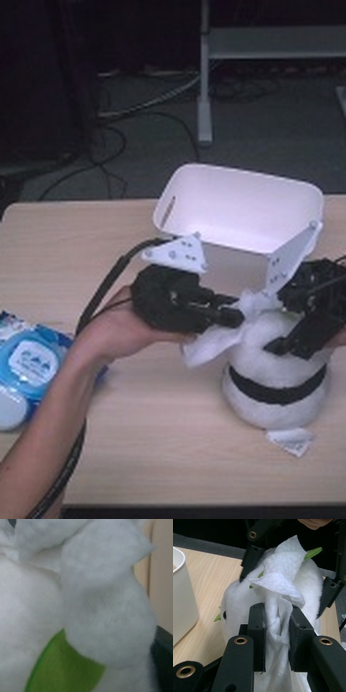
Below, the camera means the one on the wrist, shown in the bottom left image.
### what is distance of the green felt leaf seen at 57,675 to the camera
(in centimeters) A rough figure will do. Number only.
7

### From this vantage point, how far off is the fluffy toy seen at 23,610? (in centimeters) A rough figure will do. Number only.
7

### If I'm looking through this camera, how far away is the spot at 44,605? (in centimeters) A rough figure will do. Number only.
7

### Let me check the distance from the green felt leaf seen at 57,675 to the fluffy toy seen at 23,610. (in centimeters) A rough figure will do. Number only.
2

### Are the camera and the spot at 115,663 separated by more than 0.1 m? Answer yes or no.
No.

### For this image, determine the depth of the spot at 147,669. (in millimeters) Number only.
81

